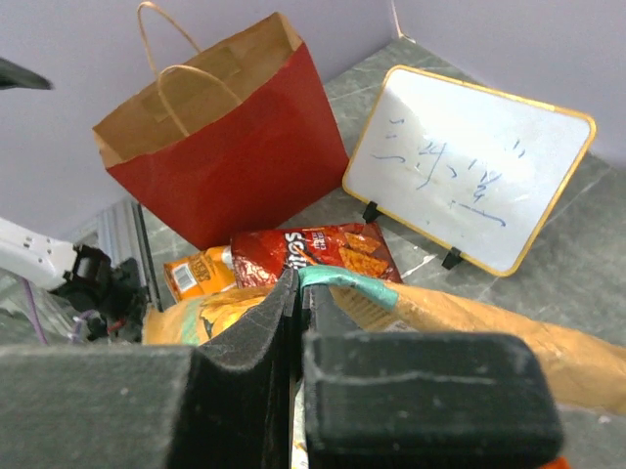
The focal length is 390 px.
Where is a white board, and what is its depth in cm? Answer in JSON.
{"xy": [470, 163], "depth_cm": 51.3}
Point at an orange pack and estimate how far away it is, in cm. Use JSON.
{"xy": [201, 274], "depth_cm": 57.8}
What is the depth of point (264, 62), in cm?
59.2
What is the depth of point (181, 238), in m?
0.754
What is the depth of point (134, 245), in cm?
78.6
